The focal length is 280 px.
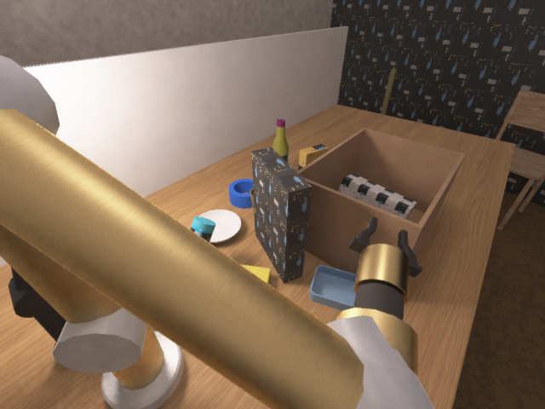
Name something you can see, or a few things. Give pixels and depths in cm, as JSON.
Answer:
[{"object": "bowl", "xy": [224, 224], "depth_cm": 84.6}, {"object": "tray", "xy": [333, 288], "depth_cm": 66.3}, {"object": "box", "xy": [280, 212], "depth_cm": 57.6}]

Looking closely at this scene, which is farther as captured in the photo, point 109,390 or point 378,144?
point 378,144

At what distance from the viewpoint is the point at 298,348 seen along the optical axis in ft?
0.651

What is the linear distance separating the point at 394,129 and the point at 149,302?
1558 mm

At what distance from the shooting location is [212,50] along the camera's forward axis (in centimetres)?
95.5

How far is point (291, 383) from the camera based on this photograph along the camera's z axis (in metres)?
0.193

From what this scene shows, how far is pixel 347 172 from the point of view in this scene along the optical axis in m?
0.927

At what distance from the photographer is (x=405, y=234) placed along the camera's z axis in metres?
0.369

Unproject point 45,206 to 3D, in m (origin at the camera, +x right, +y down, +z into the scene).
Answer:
(-0.155, 0.001, 0.188)

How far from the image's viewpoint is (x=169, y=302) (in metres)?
0.191

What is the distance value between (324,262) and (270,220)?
20.2 centimetres

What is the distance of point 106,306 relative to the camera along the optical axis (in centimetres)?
34.2

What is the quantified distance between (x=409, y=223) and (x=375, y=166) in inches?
17.97

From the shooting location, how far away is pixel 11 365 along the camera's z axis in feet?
1.717

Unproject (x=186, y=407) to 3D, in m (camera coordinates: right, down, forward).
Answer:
(-0.148, 0.347, 0.471)

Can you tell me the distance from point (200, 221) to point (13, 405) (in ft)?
1.444

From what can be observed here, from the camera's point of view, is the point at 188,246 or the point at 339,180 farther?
the point at 339,180
